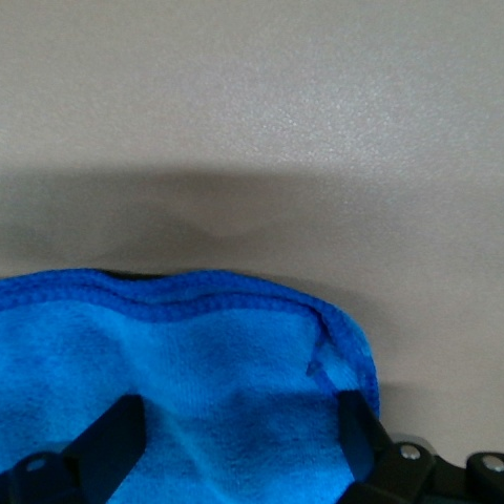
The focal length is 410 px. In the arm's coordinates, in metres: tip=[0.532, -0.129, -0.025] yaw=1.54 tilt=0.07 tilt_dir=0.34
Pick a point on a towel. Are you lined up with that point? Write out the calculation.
Towel: pixel (237, 361)
Going straight down, the gripper lands at: (240, 401)
Gap right in the image ≈ 0.000 m
Gap up in the image ≈ 0.026 m
Image right, in the arm's axes = (cos(yaw), sin(yaw)) = (cos(1.54), sin(1.54)) = (0.031, 1.000)
Image up, in the arm's axes = (-sin(yaw), cos(yaw)) = (-1.000, 0.031)
Move = gap right × image right + gap up × image up = 0.000 × (0.031, 1.000) + 0.026 × (-1.000, 0.031) = (-0.026, 0.001) m
Target = tip + move = (0.532, -0.129) + (-0.026, 0.001) = (0.506, -0.128) m
Distance to move = √((-0.026)² + 0.001²) = 0.026 m
Lined up (within 0.02 m)? 0.026 ≥ 0.02, so no
